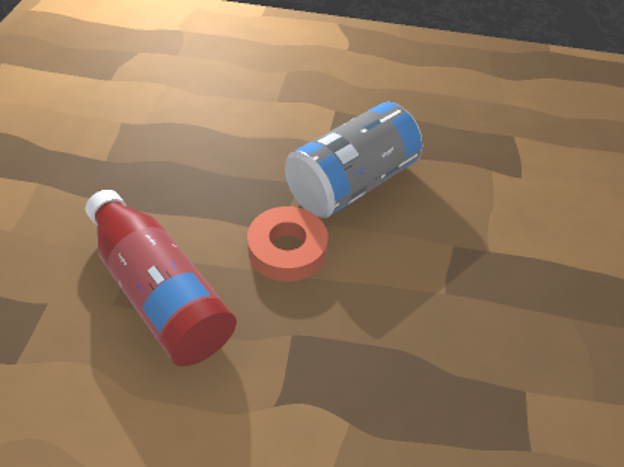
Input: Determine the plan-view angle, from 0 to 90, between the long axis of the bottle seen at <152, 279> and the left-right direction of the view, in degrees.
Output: 52°
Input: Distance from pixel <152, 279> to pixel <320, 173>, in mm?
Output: 162 mm
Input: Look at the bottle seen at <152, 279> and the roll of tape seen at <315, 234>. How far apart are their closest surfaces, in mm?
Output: 49 mm
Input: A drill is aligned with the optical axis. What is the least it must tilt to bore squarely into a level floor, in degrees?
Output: 40°
